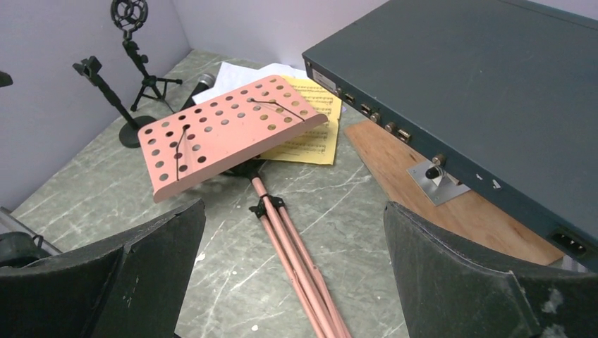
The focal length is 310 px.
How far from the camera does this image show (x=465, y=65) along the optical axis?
0.372m

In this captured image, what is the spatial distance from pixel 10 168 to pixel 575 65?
1.082 meters

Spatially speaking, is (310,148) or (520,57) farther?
(310,148)

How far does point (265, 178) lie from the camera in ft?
2.286

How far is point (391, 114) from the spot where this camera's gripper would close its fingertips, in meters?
0.242

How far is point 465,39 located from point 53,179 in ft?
3.135

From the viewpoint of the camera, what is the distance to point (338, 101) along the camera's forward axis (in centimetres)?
80.2

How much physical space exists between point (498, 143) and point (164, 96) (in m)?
0.852

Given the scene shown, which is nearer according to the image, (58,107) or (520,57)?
(520,57)

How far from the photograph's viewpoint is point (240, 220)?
2.106 feet

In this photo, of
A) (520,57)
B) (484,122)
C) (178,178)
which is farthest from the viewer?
(178,178)

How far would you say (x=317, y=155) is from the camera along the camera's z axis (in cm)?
70.7

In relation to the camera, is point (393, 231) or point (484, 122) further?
point (484, 122)

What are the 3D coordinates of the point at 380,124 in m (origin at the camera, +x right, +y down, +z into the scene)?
(0.095, -0.054, 0.382)

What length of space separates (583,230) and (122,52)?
1.042 m

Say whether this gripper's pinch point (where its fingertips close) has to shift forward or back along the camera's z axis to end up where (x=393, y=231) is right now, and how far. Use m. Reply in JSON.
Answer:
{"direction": "back", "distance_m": 0.019}

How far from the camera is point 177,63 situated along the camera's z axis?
1042mm

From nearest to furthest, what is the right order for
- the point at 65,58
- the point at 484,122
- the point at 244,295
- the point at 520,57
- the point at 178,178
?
the point at 484,122, the point at 520,57, the point at 244,295, the point at 178,178, the point at 65,58

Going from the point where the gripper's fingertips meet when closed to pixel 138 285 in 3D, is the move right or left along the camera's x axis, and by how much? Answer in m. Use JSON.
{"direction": "left", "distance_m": 0.043}

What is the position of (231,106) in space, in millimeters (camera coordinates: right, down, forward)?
(-185, -155, 777)

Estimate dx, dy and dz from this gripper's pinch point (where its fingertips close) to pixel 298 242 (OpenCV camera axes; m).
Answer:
(-0.006, 0.125, 0.437)

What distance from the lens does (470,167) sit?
29.9 centimetres

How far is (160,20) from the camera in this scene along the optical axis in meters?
0.940

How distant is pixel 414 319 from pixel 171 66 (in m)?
1.112

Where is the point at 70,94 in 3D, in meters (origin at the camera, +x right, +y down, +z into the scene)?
(-0.605, -0.189, 0.782)

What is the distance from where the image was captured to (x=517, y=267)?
0.224 ft

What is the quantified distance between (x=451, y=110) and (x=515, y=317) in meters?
0.315
